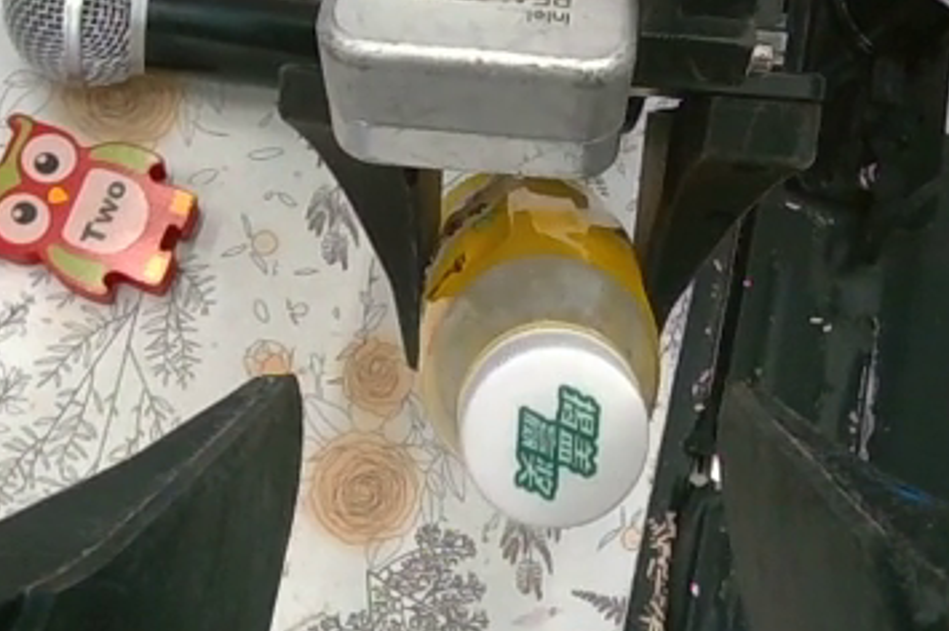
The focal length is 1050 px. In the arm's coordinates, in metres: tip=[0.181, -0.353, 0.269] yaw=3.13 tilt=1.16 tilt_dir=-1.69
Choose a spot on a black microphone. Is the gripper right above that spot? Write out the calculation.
Black microphone: at (92, 17)
Spot straight below the gripper: (486, 420)
Offset right in the image ≈ -0.097 m
Offset up in the image ≈ 0.153 m
Image right, in the arm's axes = (cos(yaw), sin(yaw)) = (cos(3.13), sin(3.13)) = (-1.000, 0.012)
Image up, in the arm's axes = (-sin(yaw), cos(yaw)) = (-0.012, -1.000)
Move = offset right × image right + offset up × image up = -0.097 × (-1.000, 0.012) + 0.153 × (-0.012, -1.000) = (0.095, -0.154) m
Target = tip + move = (0.181, -0.353) + (0.095, -0.154) = (0.276, -0.507) m
Length of the move = √(0.095² + (-0.154)²) = 0.181 m
Lined up (within 0.02 m)? 0.181 ≥ 0.02, so no
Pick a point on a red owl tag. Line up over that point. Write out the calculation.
Red owl tag: at (68, 204)
Spot straight below the gripper: (486, 420)
Offset right in the image ≈ -0.102 m
Offset up in the image ≈ 0.097 m
Image right, in the arm's axes = (cos(yaw), sin(yaw)) = (cos(3.13), sin(3.13)) = (-1.000, 0.012)
Image up, in the arm's axes = (-sin(yaw), cos(yaw)) = (-0.012, -1.000)
Move = offset right × image right + offset up × image up = -0.102 × (-1.000, 0.012) + 0.097 × (-0.012, -1.000) = (0.101, -0.098) m
Target = tip + move = (0.181, -0.353) + (0.101, -0.098) = (0.282, -0.451) m
Length of the move = √(0.101² + (-0.098)²) = 0.141 m
Already lined up (within 0.02 m)? 0.141 ≥ 0.02, so no
